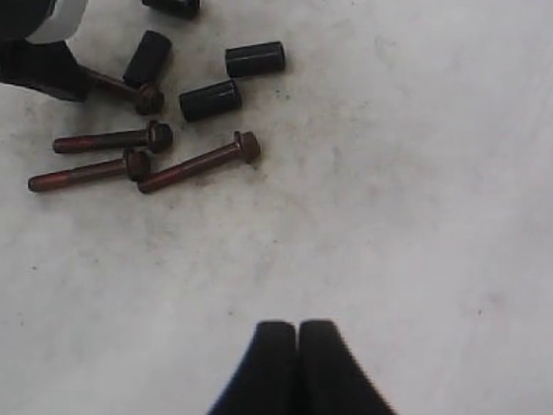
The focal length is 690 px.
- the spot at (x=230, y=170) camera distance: 40.1 cm
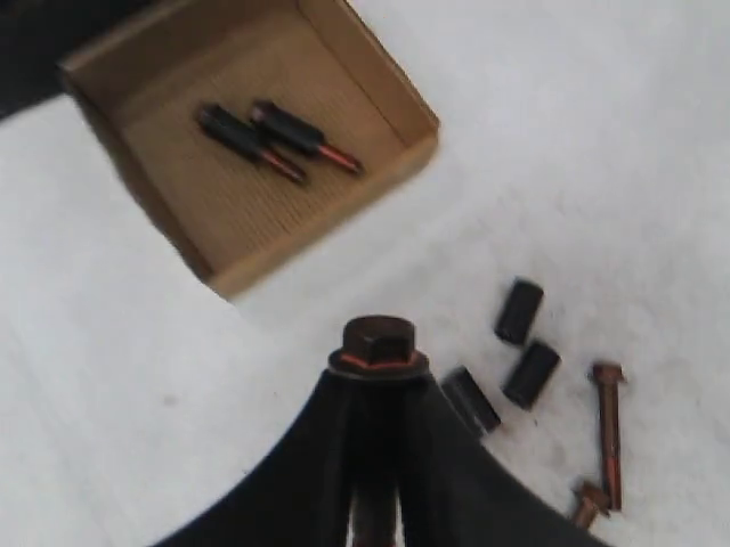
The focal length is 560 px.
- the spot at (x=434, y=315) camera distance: 30.1 cm
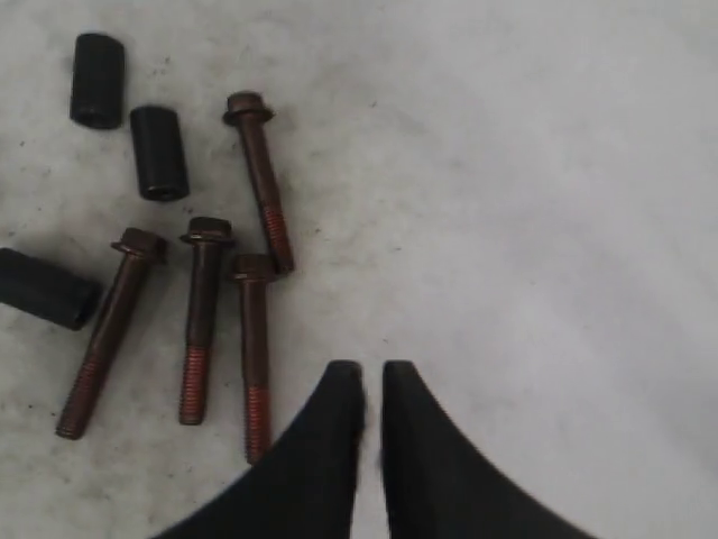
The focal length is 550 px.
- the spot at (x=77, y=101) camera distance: 20.4 cm
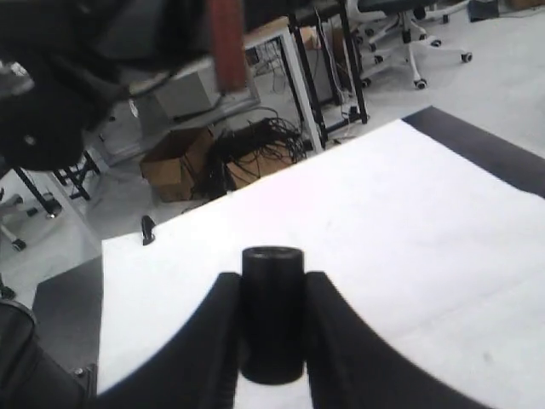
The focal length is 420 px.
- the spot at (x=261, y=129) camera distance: 222.3 cm
